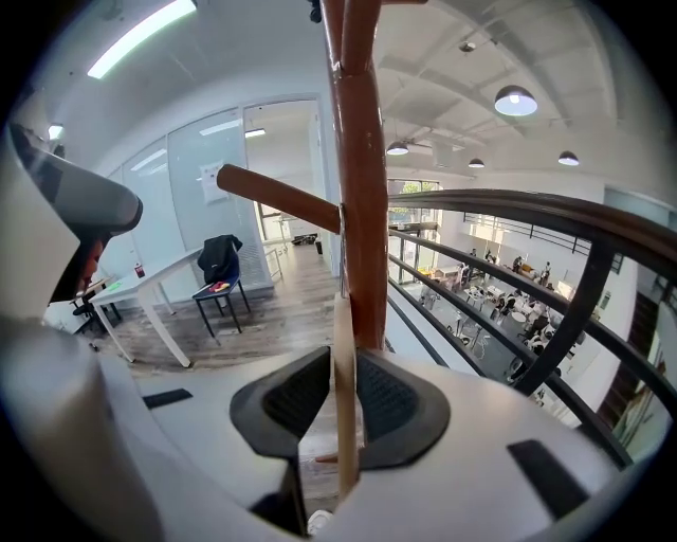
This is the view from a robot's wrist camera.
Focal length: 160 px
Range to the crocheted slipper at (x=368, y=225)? No crocheted slipper in view.
